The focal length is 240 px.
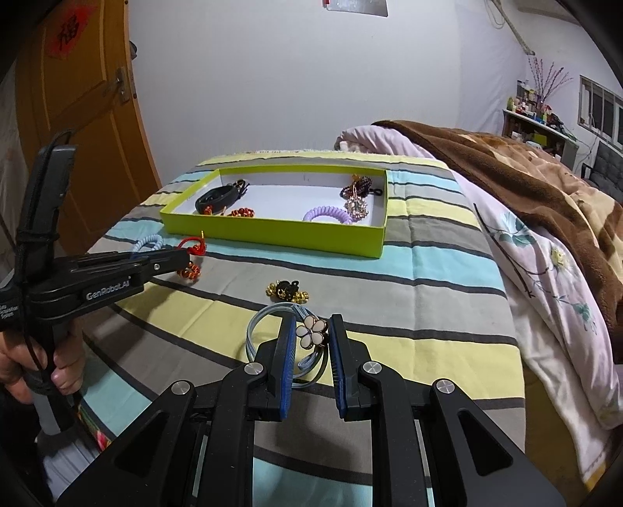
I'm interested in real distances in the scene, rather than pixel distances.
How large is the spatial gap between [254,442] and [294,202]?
0.273 metres

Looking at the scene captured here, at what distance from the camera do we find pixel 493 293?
0.168 meters

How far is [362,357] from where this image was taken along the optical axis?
83mm

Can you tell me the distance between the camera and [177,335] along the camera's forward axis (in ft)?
0.550

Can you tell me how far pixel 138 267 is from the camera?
12.6 cm

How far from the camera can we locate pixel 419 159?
1.364 ft

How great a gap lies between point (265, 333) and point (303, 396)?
0.183 ft

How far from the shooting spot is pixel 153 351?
0.507ft

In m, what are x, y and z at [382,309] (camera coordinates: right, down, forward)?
(0.055, 0.036, 0.175)

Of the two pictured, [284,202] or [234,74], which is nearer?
[284,202]

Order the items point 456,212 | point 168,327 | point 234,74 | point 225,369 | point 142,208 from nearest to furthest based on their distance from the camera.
point 225,369, point 168,327, point 456,212, point 142,208, point 234,74

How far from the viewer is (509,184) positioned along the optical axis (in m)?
0.427

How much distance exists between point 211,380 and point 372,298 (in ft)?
0.441

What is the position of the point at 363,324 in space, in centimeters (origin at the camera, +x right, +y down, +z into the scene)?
(3.9, 4.5, 16.7)

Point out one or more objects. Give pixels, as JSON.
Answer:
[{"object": "flower bracelet", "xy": [312, 332]}]

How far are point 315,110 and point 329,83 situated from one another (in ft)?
0.619

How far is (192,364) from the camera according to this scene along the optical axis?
0.484ft

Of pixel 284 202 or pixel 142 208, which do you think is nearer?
pixel 284 202
